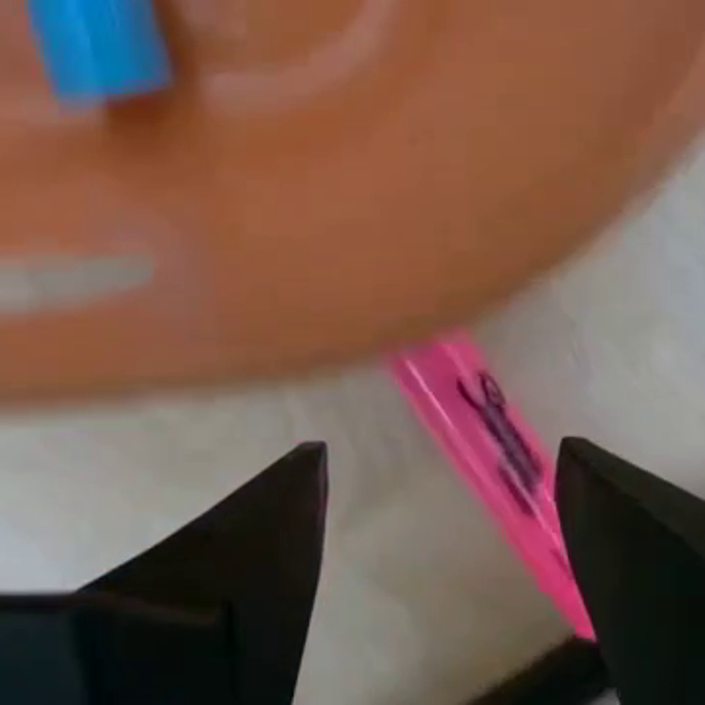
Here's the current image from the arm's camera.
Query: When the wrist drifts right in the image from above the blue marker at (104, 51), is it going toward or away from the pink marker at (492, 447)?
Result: toward
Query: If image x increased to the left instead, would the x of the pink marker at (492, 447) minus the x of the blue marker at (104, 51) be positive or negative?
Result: negative
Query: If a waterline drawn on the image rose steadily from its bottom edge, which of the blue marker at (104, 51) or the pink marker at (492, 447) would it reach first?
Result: the pink marker
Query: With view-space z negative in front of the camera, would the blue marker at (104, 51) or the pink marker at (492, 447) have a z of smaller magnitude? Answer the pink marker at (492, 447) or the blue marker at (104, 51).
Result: the blue marker
